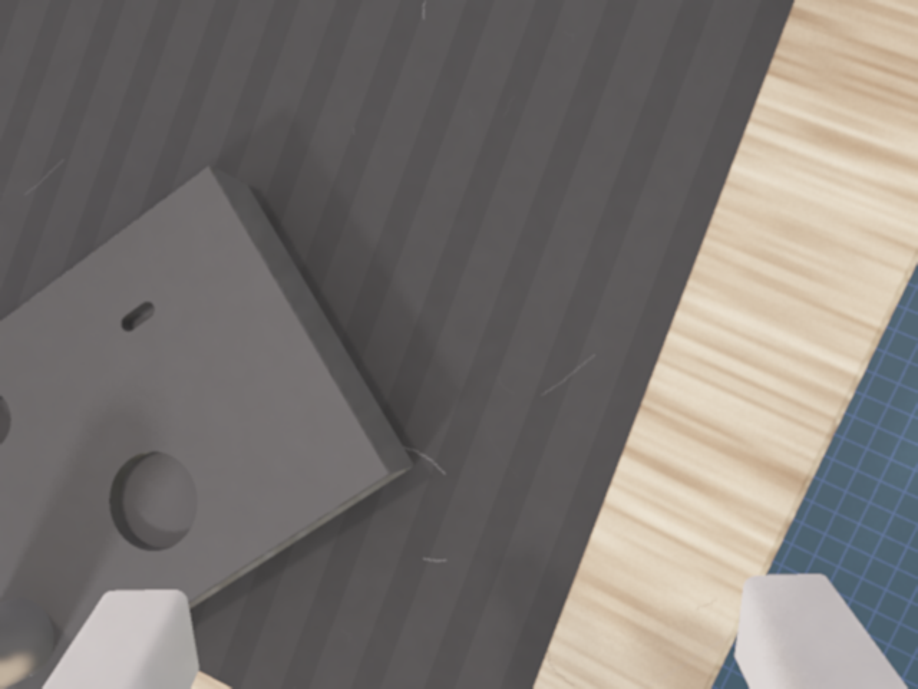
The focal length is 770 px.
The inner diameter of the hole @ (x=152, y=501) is 0.03 meters.
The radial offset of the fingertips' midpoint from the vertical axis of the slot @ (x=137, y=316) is 0.12 meters.
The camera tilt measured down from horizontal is 77 deg.
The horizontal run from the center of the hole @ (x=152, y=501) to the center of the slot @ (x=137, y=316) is 0.05 meters.
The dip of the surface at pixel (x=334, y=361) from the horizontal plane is 90 deg.
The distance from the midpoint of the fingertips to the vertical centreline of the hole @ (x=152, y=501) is 0.11 meters.
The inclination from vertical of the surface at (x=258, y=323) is 90 deg.
